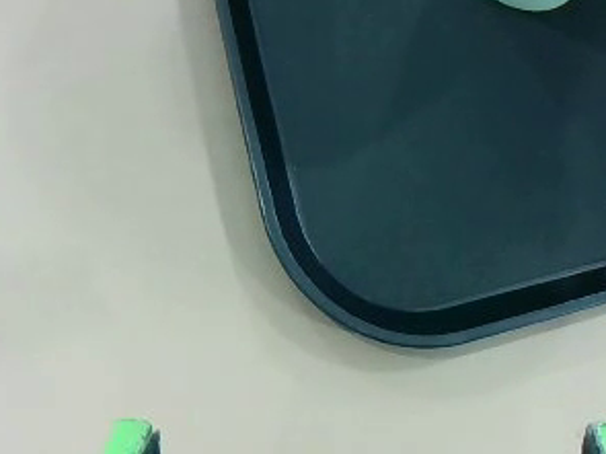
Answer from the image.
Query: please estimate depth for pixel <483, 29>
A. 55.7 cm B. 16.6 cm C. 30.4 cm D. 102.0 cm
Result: C.
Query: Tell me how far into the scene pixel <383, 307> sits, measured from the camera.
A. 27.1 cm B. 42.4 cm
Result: A.
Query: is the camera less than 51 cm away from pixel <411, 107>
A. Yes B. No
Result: A.
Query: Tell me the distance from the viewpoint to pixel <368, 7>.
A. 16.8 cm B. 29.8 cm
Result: B.
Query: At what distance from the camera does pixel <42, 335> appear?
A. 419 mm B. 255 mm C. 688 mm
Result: B.
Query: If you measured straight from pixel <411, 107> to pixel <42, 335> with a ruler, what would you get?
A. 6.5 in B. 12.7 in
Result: A.
